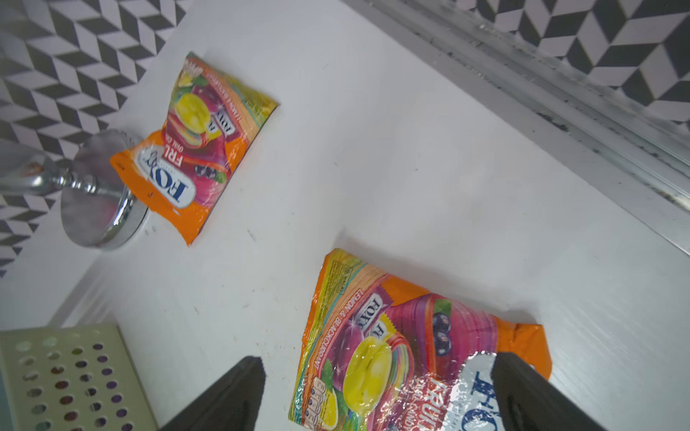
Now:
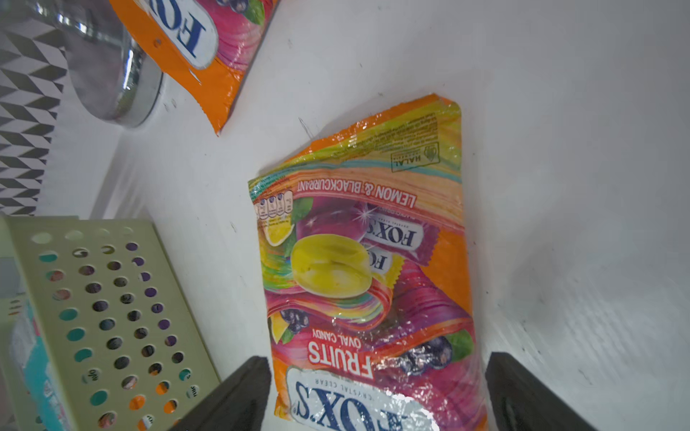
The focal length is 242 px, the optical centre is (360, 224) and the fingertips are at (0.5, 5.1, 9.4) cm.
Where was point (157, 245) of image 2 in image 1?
[120, 343]
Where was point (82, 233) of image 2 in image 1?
[56, 339]
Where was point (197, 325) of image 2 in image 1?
[152, 412]
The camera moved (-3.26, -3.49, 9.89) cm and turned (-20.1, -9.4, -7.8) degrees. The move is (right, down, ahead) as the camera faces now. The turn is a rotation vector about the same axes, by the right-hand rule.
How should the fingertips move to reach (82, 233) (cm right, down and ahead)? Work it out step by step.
Match in image 1: (56, 339)
Lens distortion: small
With the camera's turn undone = (56, 339) rotated by (20.1, 9.4, 7.8) degrees = (150, 207)
Disparity in x = 150 - 82 = 68 px
Pixels from centre = 150 - 360 = -210 px
Depth = (focal length · move right - pixels from centre · move ahead) / disparity = (242 · (-3.26) - (-210) · 9.89) / 68 = (-788.92 - (-2076.9)) / 68 = 1287.98 / 68 = 18.9 cm
Right of the camera ≈ -22.0 cm
Down from the camera ≈ 0.7 cm
From the fingertips = (right, down, depth) - fingertips = (-22.0, 0.7, 18.9) - (0.5, 5.1, 9.4) = (-22.5, -4.4, 9.5) cm
Between the fingers? no
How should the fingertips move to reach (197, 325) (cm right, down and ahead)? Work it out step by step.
Match in image 1: (152, 412)
Lens distortion: small, but non-square pixels can throw off triangulation
Depth by eye ≈ 22.2 cm
Right of the camera ≈ -15.2 cm
Down from the camera ≈ 8.8 cm
From the fingertips = (right, down, depth) - fingertips = (-15.2, 8.8, 22.2) - (0.5, 5.1, 9.4) = (-15.7, 3.7, 12.8) cm
Between the fingers? no
